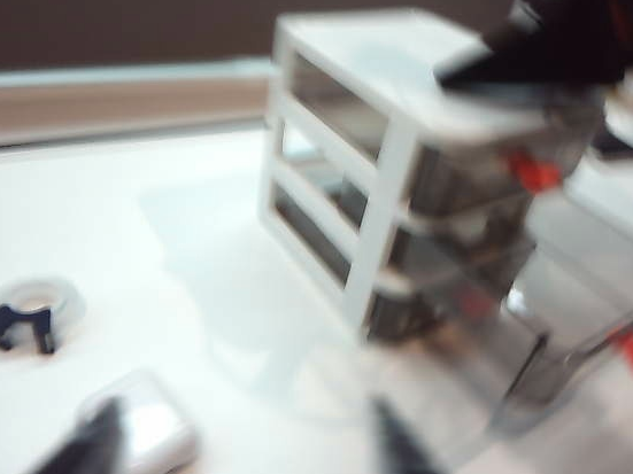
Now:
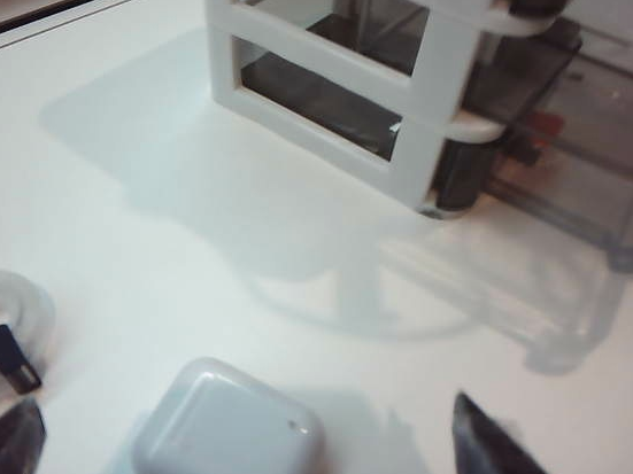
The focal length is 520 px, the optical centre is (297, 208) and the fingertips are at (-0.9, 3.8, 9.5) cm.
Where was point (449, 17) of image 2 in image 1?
[378, 203]
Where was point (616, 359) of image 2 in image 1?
out of view
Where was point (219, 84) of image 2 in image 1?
[260, 208]
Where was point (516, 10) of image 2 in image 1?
[413, 207]
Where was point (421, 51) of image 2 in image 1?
[364, 220]
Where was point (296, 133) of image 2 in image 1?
[296, 256]
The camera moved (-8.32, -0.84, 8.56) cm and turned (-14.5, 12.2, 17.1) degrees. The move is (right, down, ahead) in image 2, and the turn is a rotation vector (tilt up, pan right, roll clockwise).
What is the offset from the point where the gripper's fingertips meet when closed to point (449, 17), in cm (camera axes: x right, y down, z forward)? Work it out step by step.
In image 1: (378, 203)
Lens distortion: small
With the camera's turn undone = (378, 203) rotated by (14.5, -12.2, -17.1) degrees = (243, 62)
Shift in x = 243 - 449 = -206 px
Pixels from centre = 243 - 297 = -54 px
Depth = (focal length * move right - pixels from centre * move ahead) / shift = (520 * (-8.32) - (-54) * 8.56) / (-206) = (-4326.4 - (-462.24)) / (-206) = -3864.16 / (-206) = 18.8 cm
Right of the camera = (x - centre x) * depth / focal length = (449 - 297) * 18.8 / 520 = 5.5 cm
Down from the camera = (y - centre y) * depth / focal length = (17 - 208) * 18.8 / 520 = -6.9 cm
Offset = (right, down, depth) - fingertips = (5.5, -6.9, 18.8) - (-0.9, 3.8, 9.5) = (6.4, -10.7, 9.3) cm
Between the fingers? no
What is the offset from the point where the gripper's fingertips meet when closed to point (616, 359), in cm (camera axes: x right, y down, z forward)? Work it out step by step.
In image 1: out of view, so can't triangulate
Estimated depth ~ 20.6 cm
Right of the camera = (x - centre x) * depth / focal length = (616 - 297) * 20.6 / 520 = 12.6 cm
Down from the camera = (y - centre y) * depth / focal length = (359 - 208) * 20.6 / 520 = 6.0 cm
Offset = (right, down, depth) - fingertips = (12.6, 6.0, 20.6) - (-0.9, 3.8, 9.5) = (13.5, 2.2, 11.1) cm
Between the fingers? no
